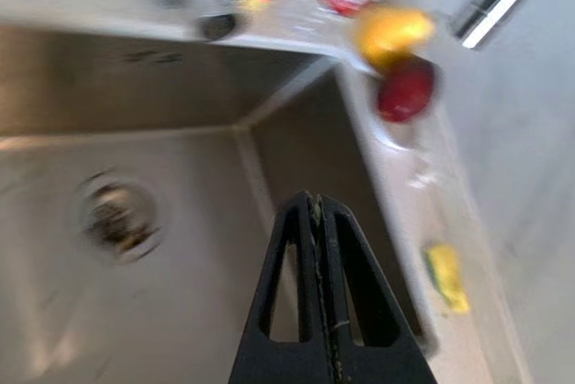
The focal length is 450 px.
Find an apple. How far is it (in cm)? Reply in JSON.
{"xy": [410, 82], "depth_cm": 54.5}
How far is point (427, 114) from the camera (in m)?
0.612
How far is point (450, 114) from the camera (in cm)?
60.6
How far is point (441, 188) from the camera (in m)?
0.623
